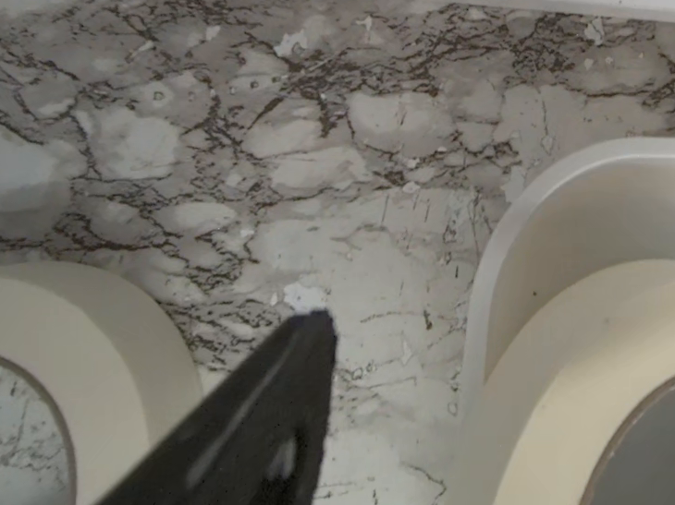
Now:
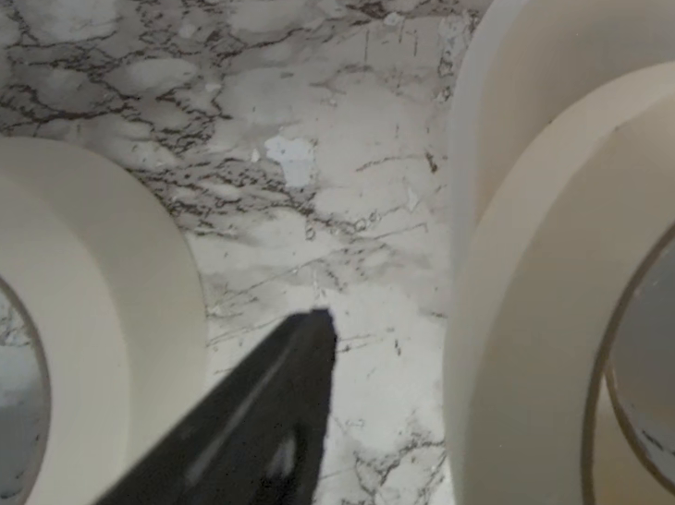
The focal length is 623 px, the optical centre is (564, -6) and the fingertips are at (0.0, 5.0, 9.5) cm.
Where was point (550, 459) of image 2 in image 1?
out of view
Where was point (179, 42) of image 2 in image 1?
[225, 189]
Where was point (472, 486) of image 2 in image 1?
out of view
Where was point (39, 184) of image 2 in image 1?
[96, 312]
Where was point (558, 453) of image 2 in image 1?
out of view
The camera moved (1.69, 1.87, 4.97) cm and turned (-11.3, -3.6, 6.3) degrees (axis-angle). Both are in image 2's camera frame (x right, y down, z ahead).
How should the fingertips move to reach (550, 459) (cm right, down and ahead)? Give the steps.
Match in image 1: out of view, so can't triangulate
Estimated depth ≈ 9.2 cm
Right of the camera ≈ -0.2 cm
Down from the camera ≈ 6.5 cm
From the fingertips = (right, down, depth) - fingertips = (-0.2, 6.5, 9.2) - (0.0, 5.0, 9.5) = (-0.2, 1.5, -0.3) cm
Between the fingers? maybe
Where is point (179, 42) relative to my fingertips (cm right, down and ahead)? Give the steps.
Match in image 1: (225, 189)
Lens distortion: small
Without the rotation = (225, 189) rotated by (11.3, 3.6, -6.3) degrees = (303, 88)
Parallax in x = 303 - 179 = 124 px
Pixels from centre = 303 - 564 = -261 px
Depth = (focal length * move right - pixels from centre * move ahead) / parallax = (623 * 1.69 - (-261) * 4.97) / 124 = (1052.87 - (-1297.17)) / 124 = 2350.04 / 124 = 19.0 cm
Right of the camera = (x - centre x) * depth / focal length = (179 - 564) * 19.0 / 623 = -11.7 cm
Down from the camera = (y - centre y) * depth / focal length = (42 - (-6)) * 19.0 / 623 = 1.5 cm
From the fingertips = (right, down, depth) - fingertips = (-11.7, 1.5, 19.0) - (0.0, 5.0, 9.5) = (-11.7, -3.5, 9.5) cm
Between the fingers? no
